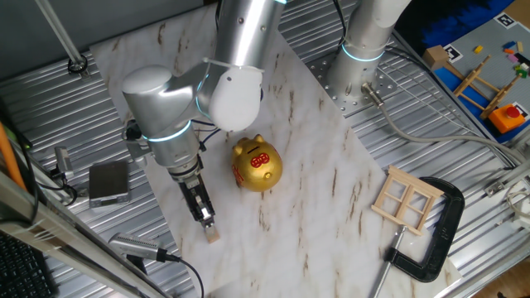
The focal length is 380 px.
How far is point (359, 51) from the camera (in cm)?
105.3
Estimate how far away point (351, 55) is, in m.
1.08
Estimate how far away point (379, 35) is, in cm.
99.3
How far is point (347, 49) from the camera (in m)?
1.08
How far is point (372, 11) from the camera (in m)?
0.92
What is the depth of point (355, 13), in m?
0.99
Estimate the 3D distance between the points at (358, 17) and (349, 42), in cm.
8.9
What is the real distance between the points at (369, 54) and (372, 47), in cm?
2.6
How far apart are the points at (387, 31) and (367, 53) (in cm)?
8.0
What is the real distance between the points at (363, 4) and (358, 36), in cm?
9.3
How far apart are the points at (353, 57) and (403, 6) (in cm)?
19.9
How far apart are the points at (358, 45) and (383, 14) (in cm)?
13.1
